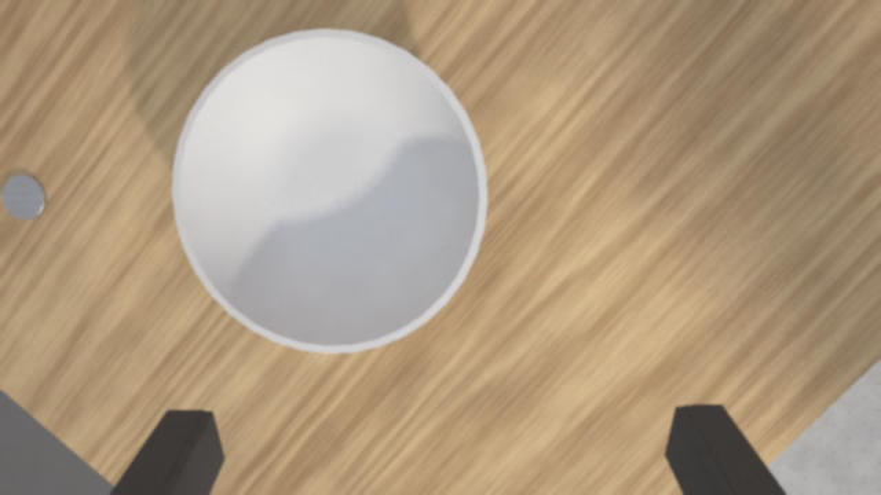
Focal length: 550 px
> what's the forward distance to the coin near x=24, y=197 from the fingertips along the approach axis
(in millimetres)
157 millimetres forward.
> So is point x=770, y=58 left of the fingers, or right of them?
Right.
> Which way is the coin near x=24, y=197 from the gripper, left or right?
For the coin near x=24, y=197, it's left.
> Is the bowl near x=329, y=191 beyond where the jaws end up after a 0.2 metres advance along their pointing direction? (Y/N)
N
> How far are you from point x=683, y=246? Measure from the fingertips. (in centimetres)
approx 16.1 centimetres
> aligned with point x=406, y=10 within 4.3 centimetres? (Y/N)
N
